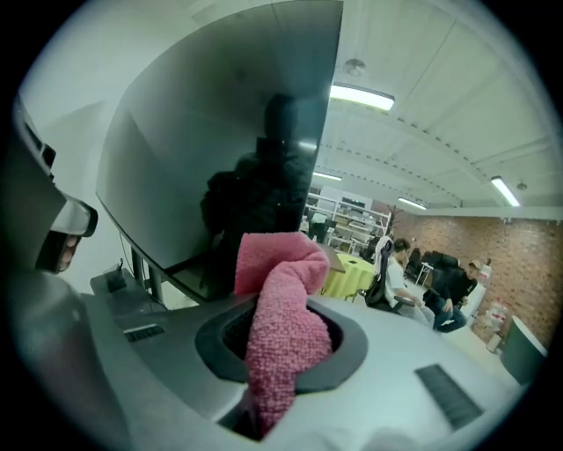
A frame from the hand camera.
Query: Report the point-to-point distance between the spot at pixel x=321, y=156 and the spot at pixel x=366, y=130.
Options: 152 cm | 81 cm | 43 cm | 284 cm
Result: 152 cm
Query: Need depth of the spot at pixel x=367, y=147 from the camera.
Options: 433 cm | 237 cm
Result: 237 cm
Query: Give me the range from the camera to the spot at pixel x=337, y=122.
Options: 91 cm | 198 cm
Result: 198 cm
